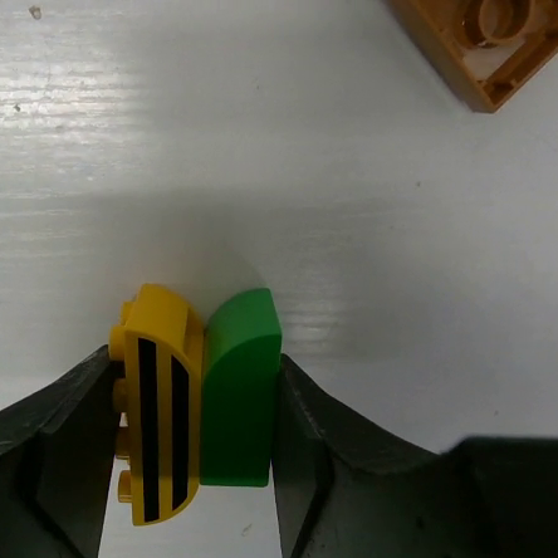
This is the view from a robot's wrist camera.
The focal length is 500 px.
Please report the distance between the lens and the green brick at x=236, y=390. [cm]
12.5 centimeters or so.
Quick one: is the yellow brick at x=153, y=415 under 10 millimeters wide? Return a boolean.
False
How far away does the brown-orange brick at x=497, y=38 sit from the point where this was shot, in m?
That's 0.118 meters.
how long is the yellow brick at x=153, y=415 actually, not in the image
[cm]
Roughly 6.7 centimeters at its longest.
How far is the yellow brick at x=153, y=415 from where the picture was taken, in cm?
It's 12.9 centimeters away.
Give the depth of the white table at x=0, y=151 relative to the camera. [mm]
That's 130 millimeters.
